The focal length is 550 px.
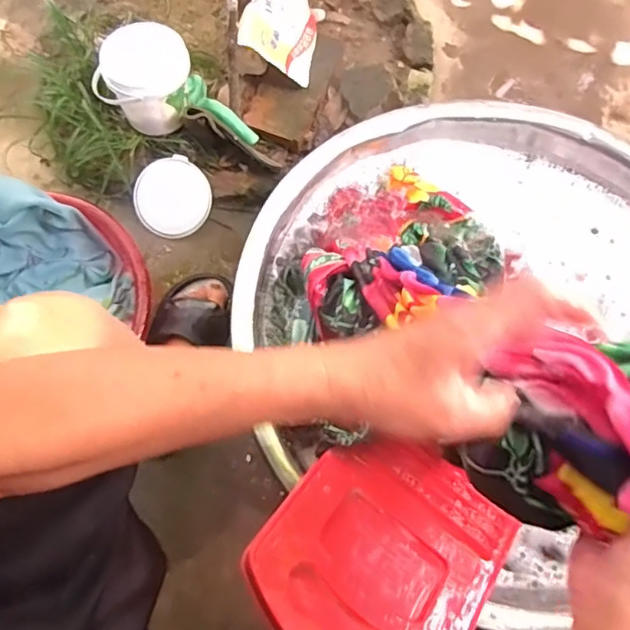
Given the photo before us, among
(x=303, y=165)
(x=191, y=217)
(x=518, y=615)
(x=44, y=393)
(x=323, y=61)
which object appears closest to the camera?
(x=44, y=393)

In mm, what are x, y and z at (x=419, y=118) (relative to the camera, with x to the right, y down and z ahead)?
(142, -278, 758)

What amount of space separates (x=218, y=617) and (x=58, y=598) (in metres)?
0.39

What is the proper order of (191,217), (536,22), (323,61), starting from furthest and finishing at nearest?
(536,22), (323,61), (191,217)

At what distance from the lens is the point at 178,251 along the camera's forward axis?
867 mm

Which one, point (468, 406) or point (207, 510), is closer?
point (468, 406)

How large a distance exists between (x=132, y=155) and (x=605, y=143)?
0.68 m

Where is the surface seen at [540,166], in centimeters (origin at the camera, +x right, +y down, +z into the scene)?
(31.9, -21.7, 79.8)

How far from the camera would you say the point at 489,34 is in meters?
1.03

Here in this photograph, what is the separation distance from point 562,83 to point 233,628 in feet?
3.36

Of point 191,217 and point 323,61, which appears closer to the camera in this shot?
point 191,217

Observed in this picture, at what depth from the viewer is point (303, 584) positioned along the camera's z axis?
0.52 metres

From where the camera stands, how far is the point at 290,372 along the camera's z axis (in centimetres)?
31.0

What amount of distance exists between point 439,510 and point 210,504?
0.30 metres

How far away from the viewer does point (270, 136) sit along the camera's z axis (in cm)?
89.5

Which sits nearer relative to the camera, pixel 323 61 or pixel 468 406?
pixel 468 406

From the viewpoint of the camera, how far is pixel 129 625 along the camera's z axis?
439 millimetres

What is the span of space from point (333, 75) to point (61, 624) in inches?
33.87

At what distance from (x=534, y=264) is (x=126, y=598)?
0.62m

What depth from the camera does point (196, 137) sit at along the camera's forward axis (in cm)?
85.1

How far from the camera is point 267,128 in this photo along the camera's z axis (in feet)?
2.92

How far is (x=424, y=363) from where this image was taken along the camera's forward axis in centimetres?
29.7

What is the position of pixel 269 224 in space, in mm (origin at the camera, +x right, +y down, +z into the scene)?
(-62, -120, 701)
